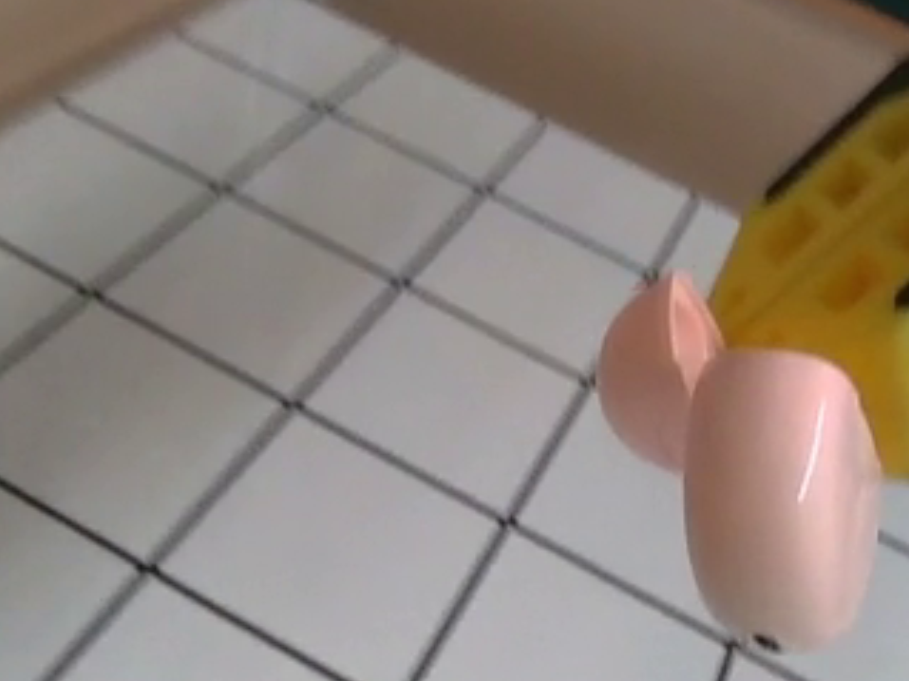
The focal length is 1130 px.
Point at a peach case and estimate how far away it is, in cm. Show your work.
Position in the image: (779, 491)
Edge pixels: (661, 276), (850, 627)
Span in the image = √((850 - 661)² + (627 - 276)²) = 399 px
True span ≈ 5.4 cm
Depth = focal length · true span / span in the image = 1130 · 5.4 / 399 = 15.3 cm
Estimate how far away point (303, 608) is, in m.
0.401
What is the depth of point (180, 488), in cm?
42.0
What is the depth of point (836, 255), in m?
0.178
